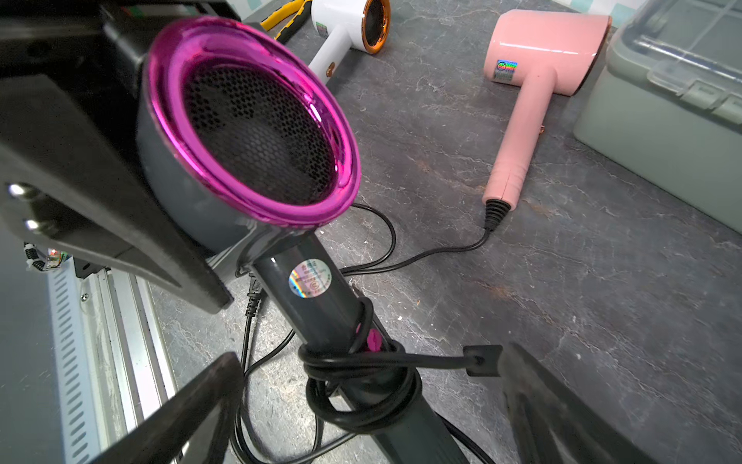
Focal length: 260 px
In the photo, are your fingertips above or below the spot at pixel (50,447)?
In the photo, the fingertips are above the spot at pixel (50,447).
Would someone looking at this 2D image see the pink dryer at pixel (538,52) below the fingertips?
No.
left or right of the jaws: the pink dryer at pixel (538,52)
Right, judging by the image.
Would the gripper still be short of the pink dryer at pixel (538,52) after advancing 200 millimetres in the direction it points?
yes
